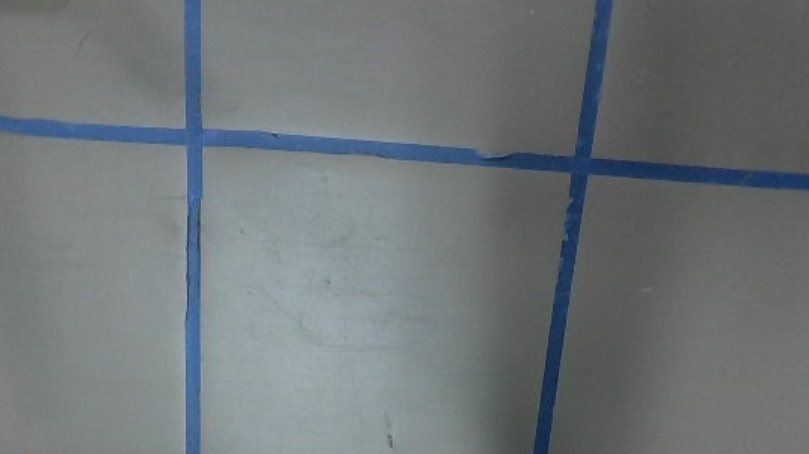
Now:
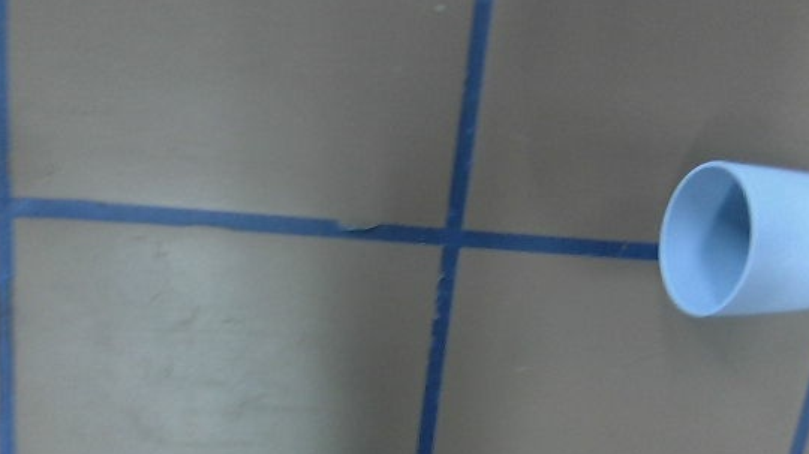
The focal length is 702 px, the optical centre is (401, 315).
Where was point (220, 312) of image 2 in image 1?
[373, 230]
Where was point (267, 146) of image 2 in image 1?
[417, 81]
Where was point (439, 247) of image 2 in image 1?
[569, 174]
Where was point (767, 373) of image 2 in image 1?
out of view
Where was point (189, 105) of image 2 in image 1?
[352, 47]
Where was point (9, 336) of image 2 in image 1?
[199, 249]
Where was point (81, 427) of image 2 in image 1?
[254, 329]
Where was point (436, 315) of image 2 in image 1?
[565, 236]
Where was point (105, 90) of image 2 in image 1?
[283, 36]
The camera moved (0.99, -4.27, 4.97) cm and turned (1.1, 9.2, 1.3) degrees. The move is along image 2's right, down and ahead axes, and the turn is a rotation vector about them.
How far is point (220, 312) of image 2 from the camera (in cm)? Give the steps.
Same point in image 1: (373, 230)
Lens distortion: small
With the camera's turn undone = (373, 230) rotated by (-1.1, -9.2, -1.3) degrees = (257, 244)
Shift in y = 244 - 312 = -68 px
Pixels from centre = 244 - 315 = -71 px
Depth = (focal length * move down - pixels from centre * move ahead) / shift = (702 * (-4.27) - (-71) * 4.97) / (-68) = (-2997.54 - (-352.87)) / (-68) = -2644.67 / (-68) = 38.9 cm
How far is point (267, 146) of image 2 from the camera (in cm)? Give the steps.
Same point in image 1: (417, 81)
Lens distortion: small
With the camera's turn undone = (417, 81) rotated by (-1.1, -9.2, -1.3) degrees = (299, 95)
Shift in y = 95 - 146 = -51 px
Pixels from centre = 95 - 315 = -220 px
Depth = (focal length * move down - pixels from centre * move ahead) / shift = (702 * (-4.27) - (-220) * 4.97) / (-51) = (-2997.54 - (-1093.4)) / (-51) = -1904.14 / (-51) = 37.3 cm
